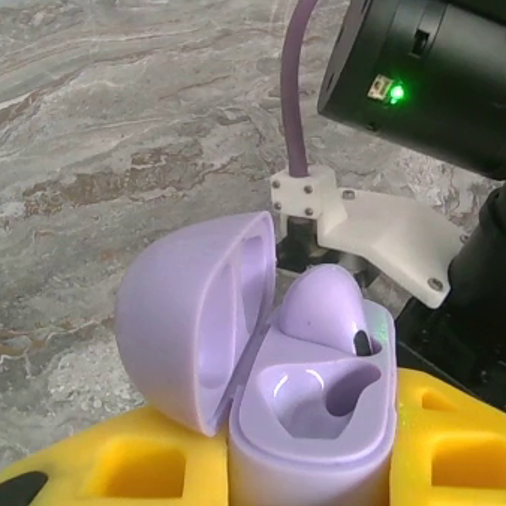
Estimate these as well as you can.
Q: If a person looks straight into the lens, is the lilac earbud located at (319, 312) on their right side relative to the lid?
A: No.
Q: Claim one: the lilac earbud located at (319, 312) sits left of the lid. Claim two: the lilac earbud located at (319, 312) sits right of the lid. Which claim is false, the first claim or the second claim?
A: The first claim.
